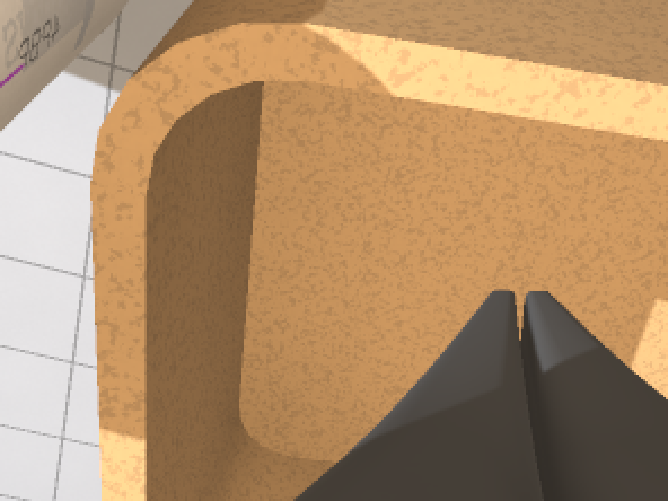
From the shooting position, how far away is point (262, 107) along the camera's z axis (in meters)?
0.169

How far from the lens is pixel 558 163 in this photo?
0.553ft

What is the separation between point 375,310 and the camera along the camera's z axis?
19.1cm

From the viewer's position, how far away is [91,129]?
0.178 m

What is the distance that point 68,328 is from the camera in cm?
20.5

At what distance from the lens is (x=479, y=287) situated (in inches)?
7.30

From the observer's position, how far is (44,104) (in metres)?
0.176

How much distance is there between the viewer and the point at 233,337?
0.584 ft
